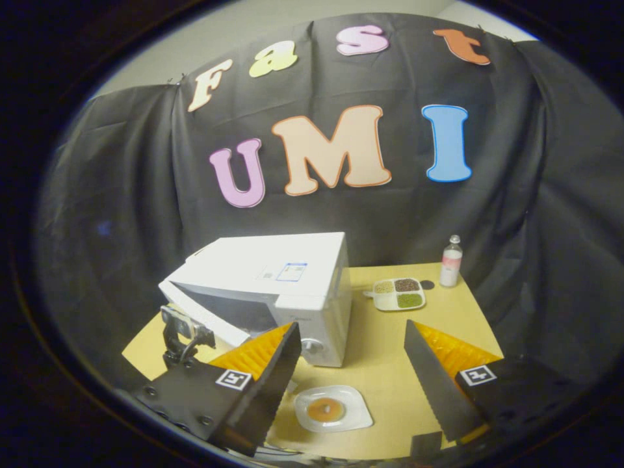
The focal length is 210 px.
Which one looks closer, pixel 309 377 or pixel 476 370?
pixel 476 370

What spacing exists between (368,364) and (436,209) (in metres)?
0.560

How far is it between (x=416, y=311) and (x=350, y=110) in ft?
2.318

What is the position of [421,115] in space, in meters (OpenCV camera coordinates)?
(0.306, -0.417, 0.464)

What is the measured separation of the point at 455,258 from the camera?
47.2 centimetres

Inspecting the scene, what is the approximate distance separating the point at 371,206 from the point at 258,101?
0.615 metres

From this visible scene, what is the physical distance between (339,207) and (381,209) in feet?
0.463

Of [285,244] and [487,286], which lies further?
[487,286]

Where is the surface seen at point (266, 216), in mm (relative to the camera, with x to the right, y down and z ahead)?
(-177, -75, 791)

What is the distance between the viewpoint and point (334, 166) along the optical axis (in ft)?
2.057

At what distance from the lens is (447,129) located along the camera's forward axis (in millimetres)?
454

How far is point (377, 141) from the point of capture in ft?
1.802

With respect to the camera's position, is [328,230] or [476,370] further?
[328,230]

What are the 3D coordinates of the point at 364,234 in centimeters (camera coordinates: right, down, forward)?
(18.1, 0.4, 70.2)

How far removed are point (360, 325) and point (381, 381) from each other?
0.194 m

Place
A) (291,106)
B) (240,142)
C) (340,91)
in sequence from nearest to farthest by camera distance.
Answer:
(340,91)
(291,106)
(240,142)

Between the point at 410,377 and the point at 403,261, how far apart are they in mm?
486

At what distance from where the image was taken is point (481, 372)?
0.047 meters

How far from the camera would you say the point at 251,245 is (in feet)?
1.793

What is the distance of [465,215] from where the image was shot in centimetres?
54.6

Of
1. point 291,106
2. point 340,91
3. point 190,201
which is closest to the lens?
point 340,91

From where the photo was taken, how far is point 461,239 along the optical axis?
0.582 metres

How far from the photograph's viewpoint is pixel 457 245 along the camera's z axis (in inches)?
18.73
